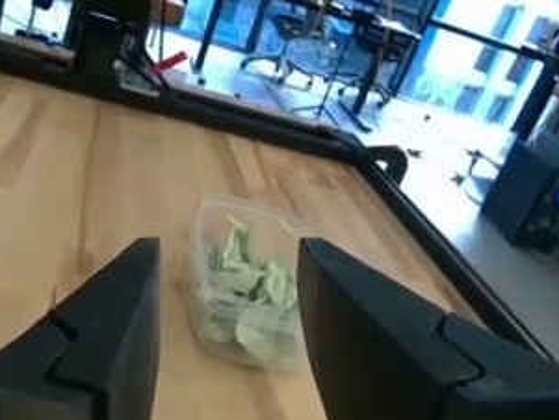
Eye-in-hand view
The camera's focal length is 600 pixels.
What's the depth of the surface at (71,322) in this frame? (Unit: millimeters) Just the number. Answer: 71
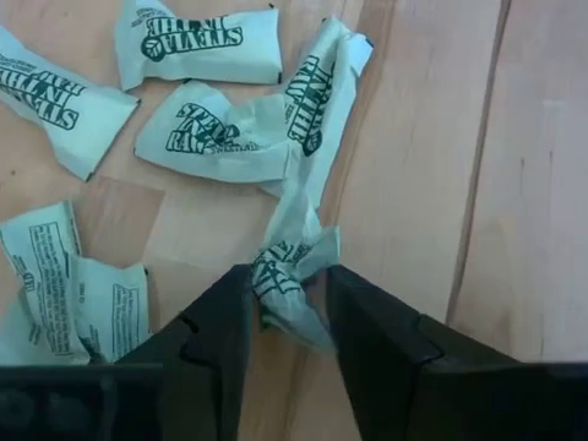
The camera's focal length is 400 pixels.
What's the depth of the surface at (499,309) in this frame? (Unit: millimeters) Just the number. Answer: 109
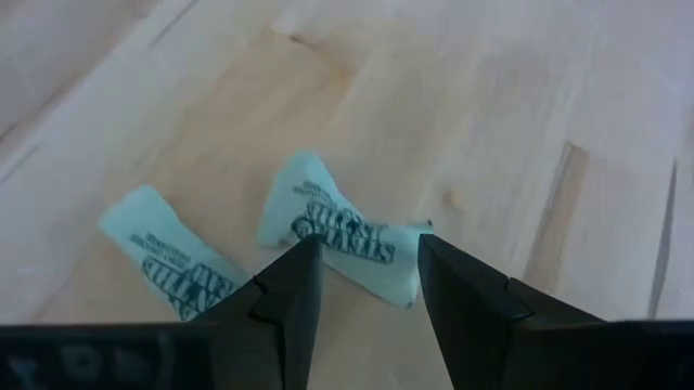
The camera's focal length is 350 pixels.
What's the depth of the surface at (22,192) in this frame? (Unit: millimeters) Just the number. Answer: 118
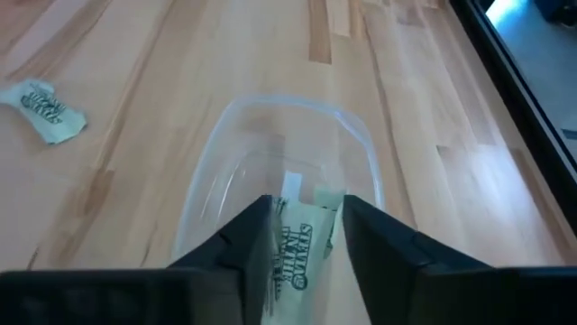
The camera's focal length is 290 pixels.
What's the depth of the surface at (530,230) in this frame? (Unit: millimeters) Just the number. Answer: 218
